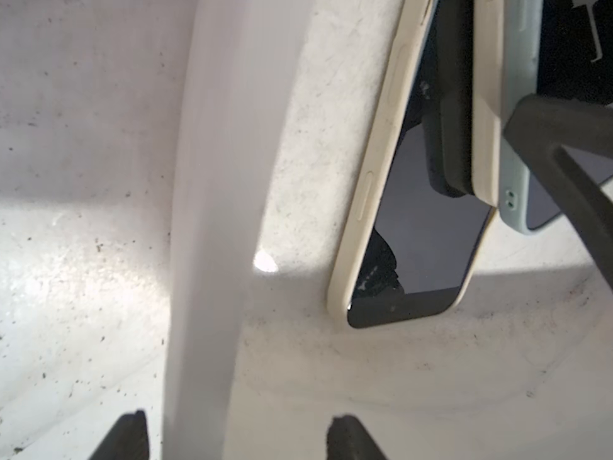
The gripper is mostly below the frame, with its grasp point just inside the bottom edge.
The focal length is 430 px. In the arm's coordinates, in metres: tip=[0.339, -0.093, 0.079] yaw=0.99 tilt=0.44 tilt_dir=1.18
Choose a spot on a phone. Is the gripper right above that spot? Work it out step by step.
Phone: at (415, 226)
Spot straight below the gripper: (167, 284)
Error right in the image ≈ 0.108 m
Error up in the image ≈ 0.004 m
Image right, in the arm's axes = (cos(yaw), sin(yaw)) = (cos(0.99), sin(0.99)) = (0.549, 0.836)
Image up, in the arm's axes = (-sin(yaw), cos(yaw)) = (-0.836, 0.549)
Move = error right × image right + error up × image up = 0.108 × (0.549, 0.836) + 0.004 × (-0.836, 0.549) = (0.056, 0.092) m
New position = tip + move = (0.339, -0.093) + (0.056, 0.092) = (0.395, -0.001) m
Distance to move = √(0.056² + 0.092²) = 0.108 m
Lined up (within 0.02 m)? 0.108 ≥ 0.02, so no
